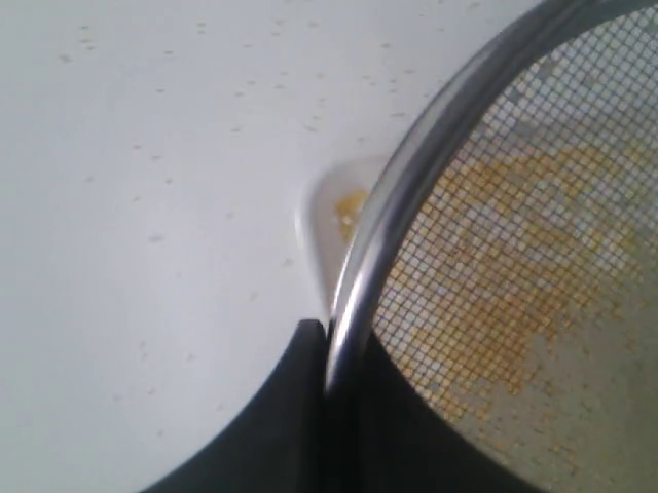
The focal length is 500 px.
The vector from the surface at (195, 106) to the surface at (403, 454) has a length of 194 mm.
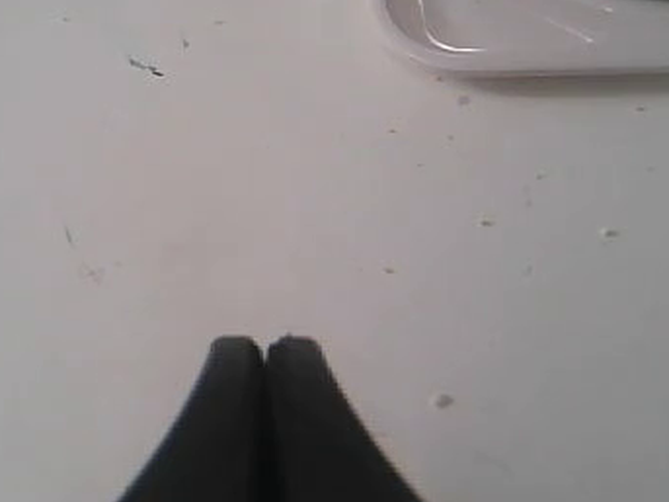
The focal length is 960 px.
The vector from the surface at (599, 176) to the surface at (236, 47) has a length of 120 mm.
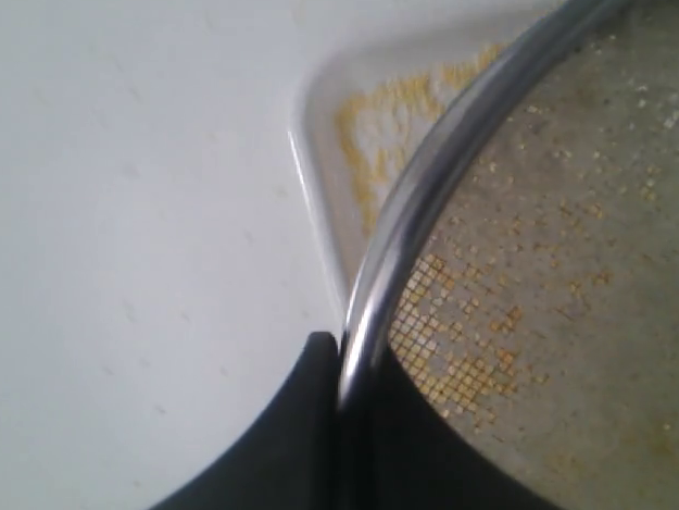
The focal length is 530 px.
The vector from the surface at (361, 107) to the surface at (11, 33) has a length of 134 mm.
